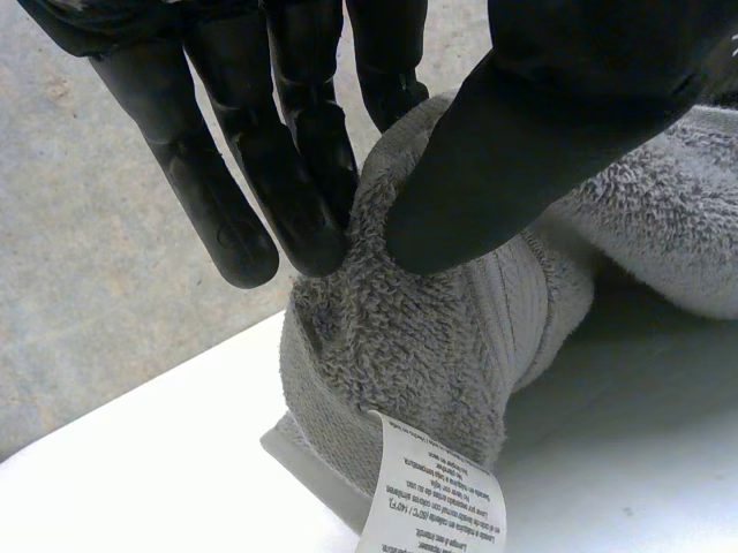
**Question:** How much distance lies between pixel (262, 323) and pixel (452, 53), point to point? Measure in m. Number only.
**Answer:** 0.566

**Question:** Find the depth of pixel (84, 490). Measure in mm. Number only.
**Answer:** 453

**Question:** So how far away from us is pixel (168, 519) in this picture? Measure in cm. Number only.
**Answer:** 36.0

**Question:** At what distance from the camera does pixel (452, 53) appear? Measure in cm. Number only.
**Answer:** 78.8

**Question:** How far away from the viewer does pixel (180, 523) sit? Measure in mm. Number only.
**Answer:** 350

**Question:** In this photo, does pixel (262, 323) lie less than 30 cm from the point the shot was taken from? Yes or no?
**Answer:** No

